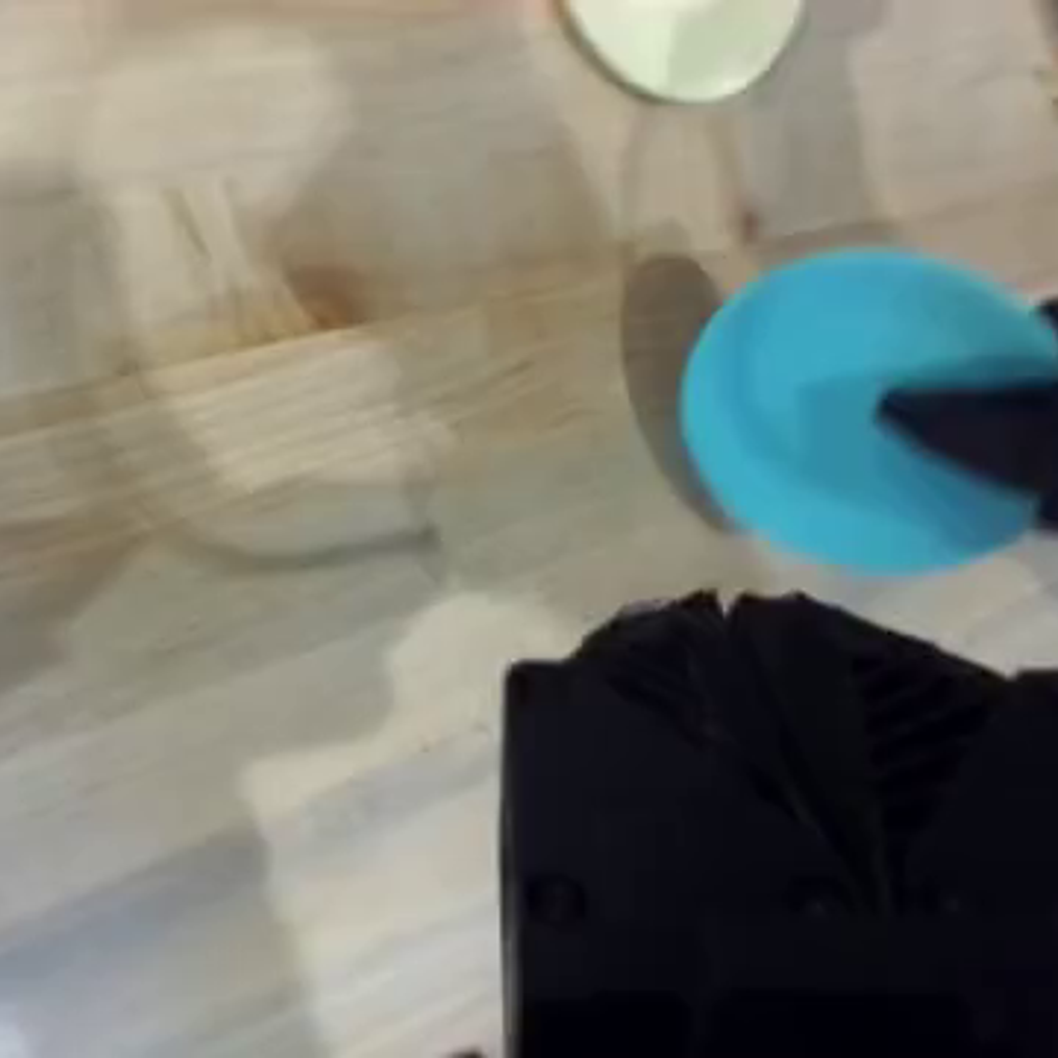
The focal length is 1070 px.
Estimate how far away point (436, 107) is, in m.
0.319
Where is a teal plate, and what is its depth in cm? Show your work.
Location: (841, 398)
Edge pixels: (834, 563), (900, 252)
Apparent size = √((900 - 834)² + (563 - 252)²) = 318 px
Real size ≈ 9.6 cm
Distance from the camera = focal length × real size / apparent size = 1070 × 9.6 / 318 = 32.3 cm
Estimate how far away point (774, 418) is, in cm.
32.7
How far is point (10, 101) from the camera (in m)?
0.260
